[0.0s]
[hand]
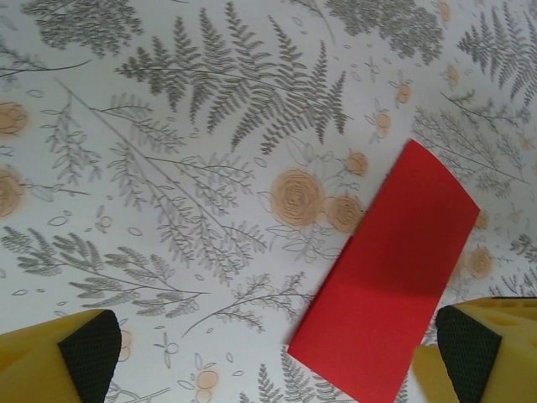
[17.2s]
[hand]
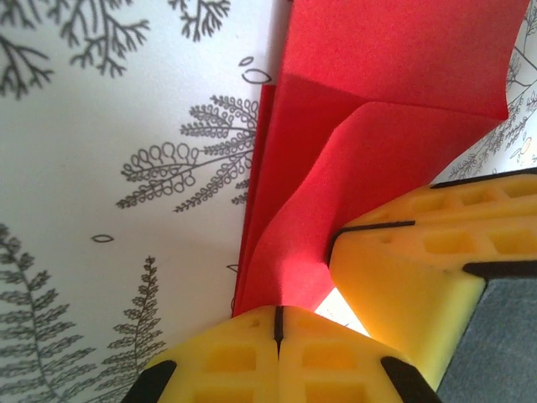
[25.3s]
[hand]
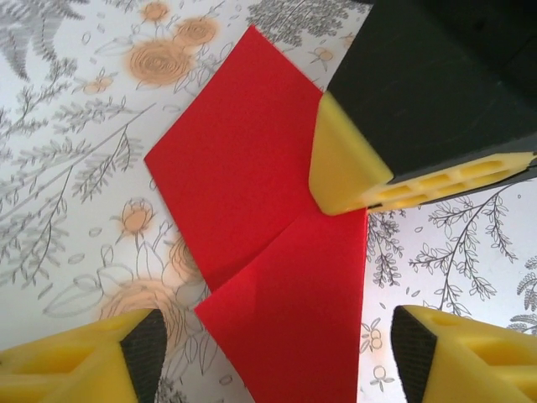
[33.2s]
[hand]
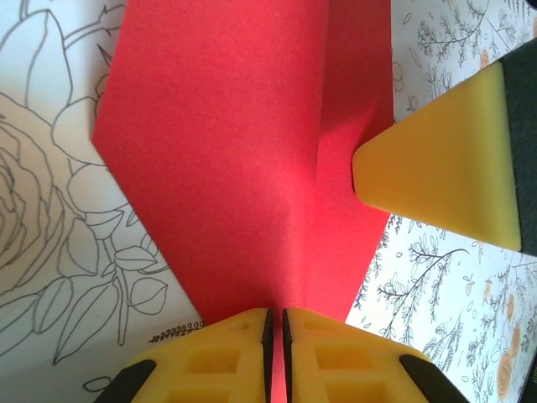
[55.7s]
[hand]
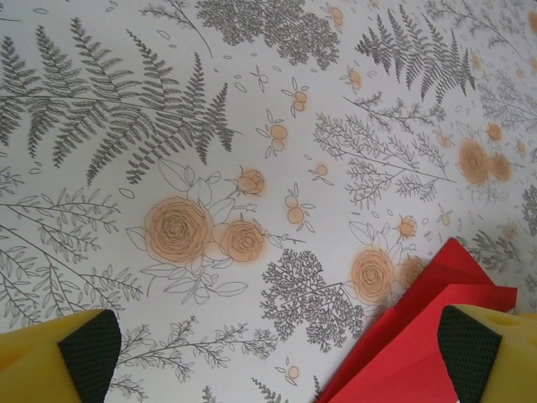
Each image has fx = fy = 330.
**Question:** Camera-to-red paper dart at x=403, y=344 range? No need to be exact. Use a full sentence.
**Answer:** Looking through the camera, the red paper dart at x=403, y=344 is about 24 cm away.

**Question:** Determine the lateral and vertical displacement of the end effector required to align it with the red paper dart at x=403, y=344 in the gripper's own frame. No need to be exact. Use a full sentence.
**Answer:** Lining up the fingers on the red paper dart at x=403, y=344 means moving them 9 cm to the right and 13 cm down.

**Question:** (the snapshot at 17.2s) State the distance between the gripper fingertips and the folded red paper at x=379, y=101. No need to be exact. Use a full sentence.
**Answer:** The folded red paper at x=379, y=101 lies roughly 7 cm from the fingertips.

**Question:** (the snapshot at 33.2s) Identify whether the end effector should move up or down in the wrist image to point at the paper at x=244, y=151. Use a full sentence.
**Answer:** Seen from the hand camera, aiming at the paper at x=244, y=151 calls for a shift up.

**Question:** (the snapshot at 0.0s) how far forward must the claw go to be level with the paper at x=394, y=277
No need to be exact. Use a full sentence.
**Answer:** The axial distance from the jaws to the paper at x=394, y=277 is 13 cm.

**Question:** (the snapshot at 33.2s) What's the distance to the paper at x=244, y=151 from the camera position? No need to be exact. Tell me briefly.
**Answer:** The depth of the paper at x=244, y=151 is 9 cm.

